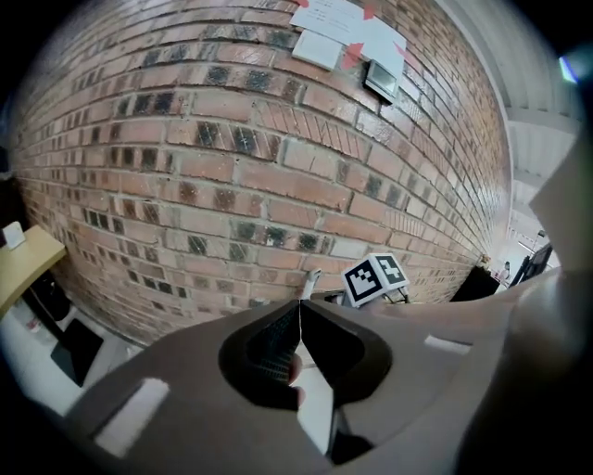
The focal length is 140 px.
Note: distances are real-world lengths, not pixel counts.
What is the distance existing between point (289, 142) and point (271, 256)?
255mm

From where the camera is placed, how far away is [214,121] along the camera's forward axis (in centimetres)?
19.0

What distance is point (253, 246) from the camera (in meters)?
0.32

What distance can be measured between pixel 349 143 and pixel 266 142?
171 millimetres

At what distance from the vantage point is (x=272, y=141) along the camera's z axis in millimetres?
230

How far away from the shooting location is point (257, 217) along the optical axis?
0.29 m

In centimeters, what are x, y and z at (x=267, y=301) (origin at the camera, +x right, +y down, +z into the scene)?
(-9.4, 20.7, 40.8)

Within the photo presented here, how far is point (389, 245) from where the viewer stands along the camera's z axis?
407 millimetres

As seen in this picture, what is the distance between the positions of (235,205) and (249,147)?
4.61 inches

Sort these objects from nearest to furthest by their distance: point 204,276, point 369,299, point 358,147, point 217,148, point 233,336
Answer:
point 233,336 < point 369,299 < point 217,148 < point 358,147 < point 204,276

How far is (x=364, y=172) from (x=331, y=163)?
86 mm

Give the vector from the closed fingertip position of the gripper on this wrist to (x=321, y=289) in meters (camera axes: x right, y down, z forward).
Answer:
(0.071, 0.121, 0.320)

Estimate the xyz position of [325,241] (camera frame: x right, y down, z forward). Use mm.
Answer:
(71, 15, 349)

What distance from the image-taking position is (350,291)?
0.22 m

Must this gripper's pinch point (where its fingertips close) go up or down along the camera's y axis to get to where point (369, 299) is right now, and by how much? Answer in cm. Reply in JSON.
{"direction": "down", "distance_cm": 4.4}

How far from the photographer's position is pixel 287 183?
0.887 feet

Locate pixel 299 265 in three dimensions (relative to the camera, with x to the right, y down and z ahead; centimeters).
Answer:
(0.6, 8.0, 36.7)

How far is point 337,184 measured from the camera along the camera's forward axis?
0.951 ft

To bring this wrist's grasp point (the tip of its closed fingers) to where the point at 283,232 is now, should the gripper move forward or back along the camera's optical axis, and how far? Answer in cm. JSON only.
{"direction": "forward", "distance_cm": 20.6}

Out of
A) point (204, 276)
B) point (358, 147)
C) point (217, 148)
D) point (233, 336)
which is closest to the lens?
point (233, 336)

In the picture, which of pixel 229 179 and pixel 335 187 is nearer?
pixel 229 179

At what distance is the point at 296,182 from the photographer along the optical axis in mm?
272

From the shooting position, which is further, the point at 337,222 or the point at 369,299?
the point at 337,222

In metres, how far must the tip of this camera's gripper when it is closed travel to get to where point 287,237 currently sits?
0.22

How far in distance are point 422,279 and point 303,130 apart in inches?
34.20

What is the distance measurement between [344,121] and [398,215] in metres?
0.30

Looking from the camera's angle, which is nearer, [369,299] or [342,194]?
[369,299]
